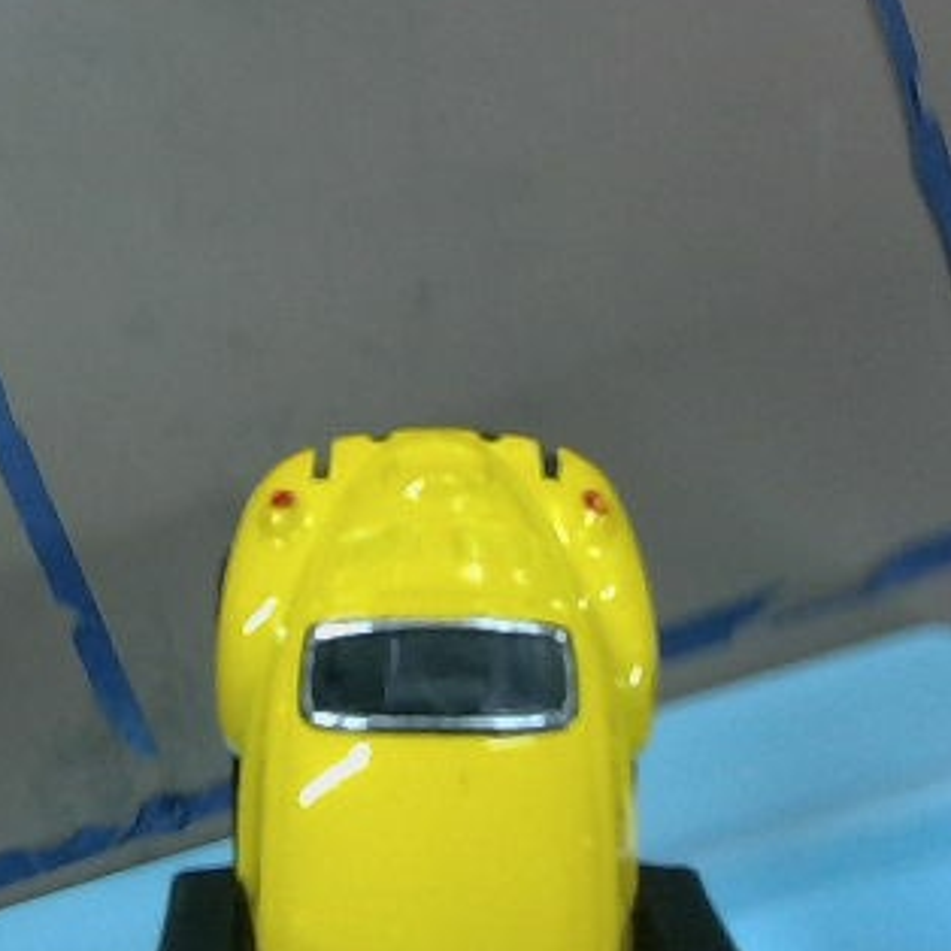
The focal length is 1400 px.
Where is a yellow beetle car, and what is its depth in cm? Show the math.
Pixel: (434, 619)
Edges: (240, 801), (631, 801)
Size in pixels = 631 - 240 = 391 px
True size ≈ 4.2 cm
Depth = focal length · true size / size in pixels = 1400 · 4.2 / 391 = 15.0 cm
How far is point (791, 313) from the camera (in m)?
0.345
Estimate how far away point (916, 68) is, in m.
0.333
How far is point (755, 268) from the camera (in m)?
0.344
